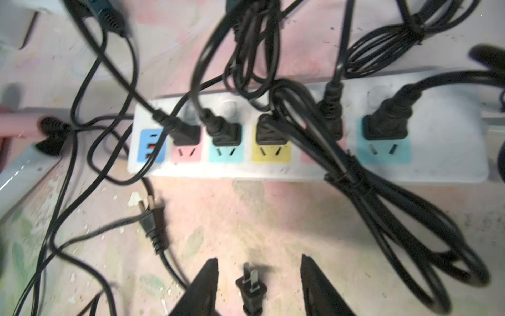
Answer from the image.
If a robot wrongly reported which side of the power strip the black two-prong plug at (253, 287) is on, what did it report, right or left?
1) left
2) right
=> 2
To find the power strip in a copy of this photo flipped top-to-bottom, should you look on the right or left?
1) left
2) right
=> 2
